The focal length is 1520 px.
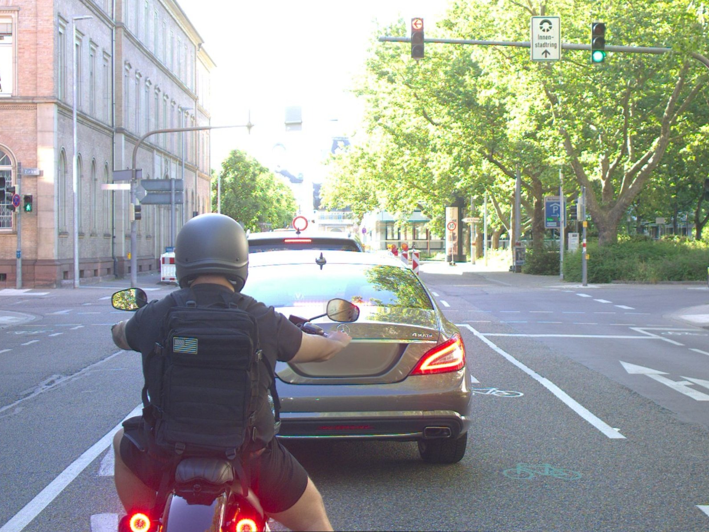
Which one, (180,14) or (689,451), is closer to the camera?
(689,451)

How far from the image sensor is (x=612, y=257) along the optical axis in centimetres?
5549

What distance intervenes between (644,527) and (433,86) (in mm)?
67070

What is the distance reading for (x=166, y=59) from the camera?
70710mm

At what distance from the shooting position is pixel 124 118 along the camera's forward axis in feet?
197

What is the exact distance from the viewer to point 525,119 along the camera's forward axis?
5840cm

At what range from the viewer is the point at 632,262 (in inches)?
2153

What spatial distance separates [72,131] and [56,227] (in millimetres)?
3273

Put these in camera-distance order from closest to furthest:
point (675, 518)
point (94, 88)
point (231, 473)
point (231, 473) < point (675, 518) < point (94, 88)

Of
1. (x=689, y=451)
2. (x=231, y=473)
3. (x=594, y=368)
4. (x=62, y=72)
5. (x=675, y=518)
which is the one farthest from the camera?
(x=62, y=72)

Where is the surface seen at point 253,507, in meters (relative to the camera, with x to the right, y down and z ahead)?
(-0.32, 0.77, 4.86)

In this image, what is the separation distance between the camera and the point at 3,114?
159 ft

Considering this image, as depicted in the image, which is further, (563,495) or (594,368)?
(594,368)

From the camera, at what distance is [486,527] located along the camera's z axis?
26.6 ft

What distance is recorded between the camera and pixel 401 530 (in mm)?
8098

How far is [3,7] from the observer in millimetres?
48156

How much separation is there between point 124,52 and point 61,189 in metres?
13.3

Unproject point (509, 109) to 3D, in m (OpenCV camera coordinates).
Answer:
(7.31, -7.32, 71.55)

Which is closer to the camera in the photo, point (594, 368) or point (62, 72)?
point (594, 368)

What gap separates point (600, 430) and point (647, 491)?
301cm

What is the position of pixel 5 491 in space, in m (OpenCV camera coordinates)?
(-2.17, 1.39, 9.43)

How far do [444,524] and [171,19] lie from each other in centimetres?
6678

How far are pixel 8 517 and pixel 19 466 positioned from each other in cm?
196
